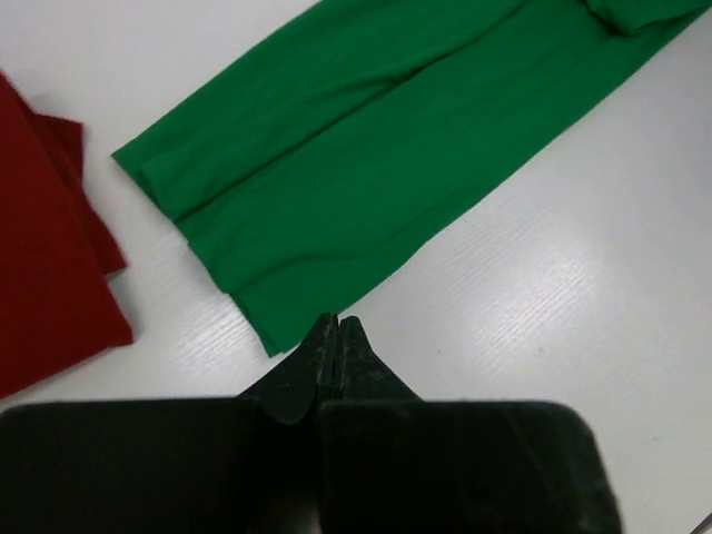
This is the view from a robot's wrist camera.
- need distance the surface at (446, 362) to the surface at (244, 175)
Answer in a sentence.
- Measured in 3D, the distance from the surface at (446, 362) to the surface at (244, 175) is 20 centimeters.
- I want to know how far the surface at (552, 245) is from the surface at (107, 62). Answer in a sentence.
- The distance of the surface at (552, 245) from the surface at (107, 62) is about 36 centimeters.
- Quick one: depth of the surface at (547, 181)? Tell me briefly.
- The surface at (547, 181) sits 35 centimeters from the camera.
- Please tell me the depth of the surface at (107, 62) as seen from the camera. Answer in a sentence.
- Measured from the camera, the surface at (107, 62) is 32 centimeters away.
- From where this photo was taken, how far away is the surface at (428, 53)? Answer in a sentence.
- Judging by eye, the surface at (428, 53) is 33 centimeters from the camera.
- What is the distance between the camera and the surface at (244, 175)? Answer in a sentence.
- The photo places the surface at (244, 175) at a depth of 31 centimeters.
